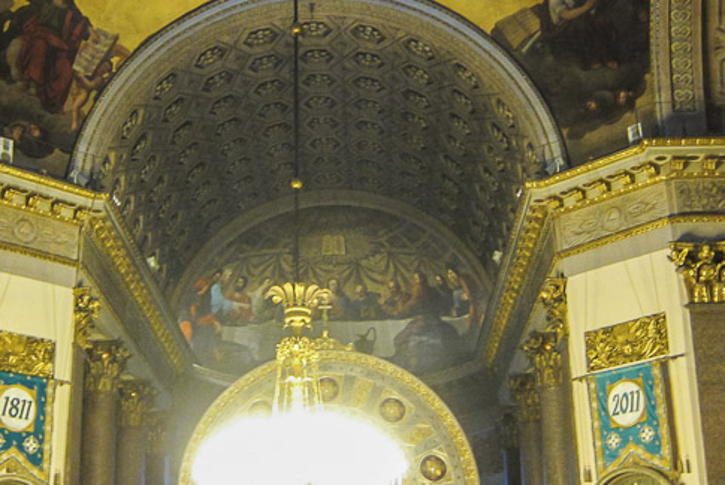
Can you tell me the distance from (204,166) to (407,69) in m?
4.71

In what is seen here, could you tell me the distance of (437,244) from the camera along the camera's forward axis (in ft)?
84.2

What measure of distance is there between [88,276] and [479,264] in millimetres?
10315

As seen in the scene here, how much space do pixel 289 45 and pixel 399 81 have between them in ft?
6.70

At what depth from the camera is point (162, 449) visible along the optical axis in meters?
24.2

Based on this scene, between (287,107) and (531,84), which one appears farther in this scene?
(287,107)

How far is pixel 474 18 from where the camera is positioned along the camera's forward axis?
17.3 metres

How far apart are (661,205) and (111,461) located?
9.13 metres

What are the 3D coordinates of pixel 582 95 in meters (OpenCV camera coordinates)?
(3.02, -2.03, 16.30)

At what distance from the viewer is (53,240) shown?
1533 centimetres

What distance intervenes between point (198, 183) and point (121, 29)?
5755 mm

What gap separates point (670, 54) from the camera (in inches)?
598

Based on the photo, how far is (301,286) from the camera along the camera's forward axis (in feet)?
44.6

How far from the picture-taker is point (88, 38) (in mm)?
16448

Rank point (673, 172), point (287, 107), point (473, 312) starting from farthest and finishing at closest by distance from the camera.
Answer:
point (473, 312) > point (287, 107) > point (673, 172)

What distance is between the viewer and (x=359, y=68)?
19.8 metres

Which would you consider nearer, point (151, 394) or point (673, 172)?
point (673, 172)

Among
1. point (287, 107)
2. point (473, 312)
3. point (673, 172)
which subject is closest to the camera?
point (673, 172)

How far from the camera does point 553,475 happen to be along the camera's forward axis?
16.4 m

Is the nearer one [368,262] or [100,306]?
[100,306]

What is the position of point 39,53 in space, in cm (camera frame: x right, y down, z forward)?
(-446, -261, 1584)

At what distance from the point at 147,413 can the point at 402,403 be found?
6.52 m

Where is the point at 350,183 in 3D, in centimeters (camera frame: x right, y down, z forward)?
(-27, -128, 2516)
